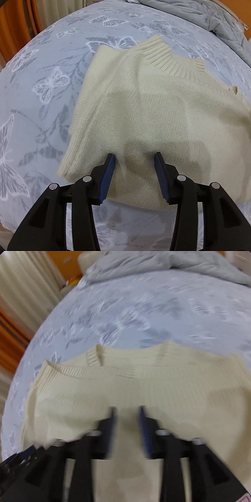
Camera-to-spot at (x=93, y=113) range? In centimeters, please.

12.6 centimetres

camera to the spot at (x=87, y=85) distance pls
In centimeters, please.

15.1 centimetres

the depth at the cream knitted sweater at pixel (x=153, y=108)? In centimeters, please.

14.8 centimetres

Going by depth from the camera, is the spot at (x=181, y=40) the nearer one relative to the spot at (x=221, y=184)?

no

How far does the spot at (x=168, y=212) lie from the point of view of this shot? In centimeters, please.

11.4 centimetres

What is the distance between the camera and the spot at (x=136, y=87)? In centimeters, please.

14.8 centimetres

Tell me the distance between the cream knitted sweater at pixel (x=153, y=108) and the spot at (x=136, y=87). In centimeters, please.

3.5 centimetres

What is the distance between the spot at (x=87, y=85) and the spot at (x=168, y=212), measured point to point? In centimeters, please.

19.8 centimetres

